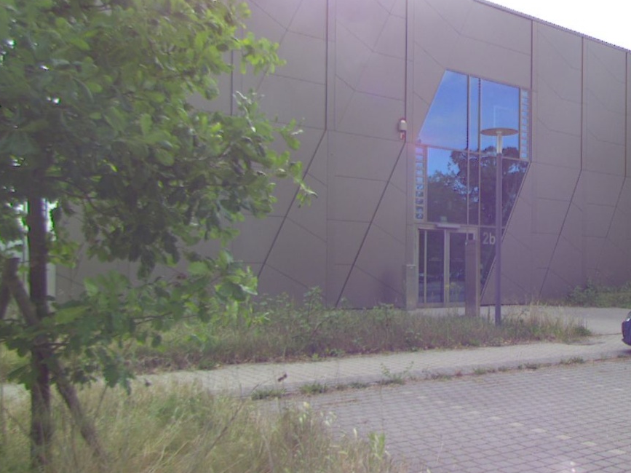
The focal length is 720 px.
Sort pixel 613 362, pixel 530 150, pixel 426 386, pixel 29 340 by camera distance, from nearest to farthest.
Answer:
pixel 29 340
pixel 426 386
pixel 613 362
pixel 530 150

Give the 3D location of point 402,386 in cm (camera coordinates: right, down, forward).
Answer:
(110, 182, 905)

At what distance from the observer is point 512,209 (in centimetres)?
2409

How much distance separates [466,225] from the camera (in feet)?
75.6

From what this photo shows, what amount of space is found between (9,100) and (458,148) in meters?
20.0

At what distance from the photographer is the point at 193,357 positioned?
10.7m

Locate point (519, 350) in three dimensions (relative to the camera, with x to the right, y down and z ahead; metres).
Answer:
(3.61, 1.94, 12.38)

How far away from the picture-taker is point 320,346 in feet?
38.6

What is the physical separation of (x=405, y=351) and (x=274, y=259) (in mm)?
7953

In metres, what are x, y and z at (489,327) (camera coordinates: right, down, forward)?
(3.43, 1.72, 13.85)

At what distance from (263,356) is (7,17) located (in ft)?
27.4

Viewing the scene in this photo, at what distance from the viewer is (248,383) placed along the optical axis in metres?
9.29

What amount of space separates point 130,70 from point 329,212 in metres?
16.4

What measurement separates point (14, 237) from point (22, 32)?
2143 mm

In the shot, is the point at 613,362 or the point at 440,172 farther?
the point at 440,172

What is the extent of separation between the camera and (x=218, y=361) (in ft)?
35.4

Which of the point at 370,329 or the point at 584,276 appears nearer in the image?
the point at 370,329

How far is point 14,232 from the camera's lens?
18.2 feet

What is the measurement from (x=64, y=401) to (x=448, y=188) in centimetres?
4413

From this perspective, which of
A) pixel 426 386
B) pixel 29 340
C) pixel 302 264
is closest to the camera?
pixel 29 340

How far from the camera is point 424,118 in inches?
878

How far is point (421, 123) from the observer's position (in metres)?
22.2
